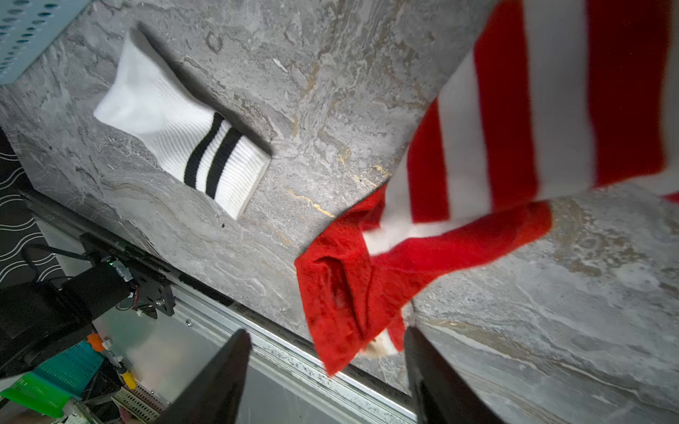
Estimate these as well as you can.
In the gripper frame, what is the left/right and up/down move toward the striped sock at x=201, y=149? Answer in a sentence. Move 10.0 cm to the left and 4.4 cm up.
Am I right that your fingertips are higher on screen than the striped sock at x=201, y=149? No.
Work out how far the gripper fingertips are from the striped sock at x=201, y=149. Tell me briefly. roughly 16.2 cm
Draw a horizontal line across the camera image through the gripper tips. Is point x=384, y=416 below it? Yes.
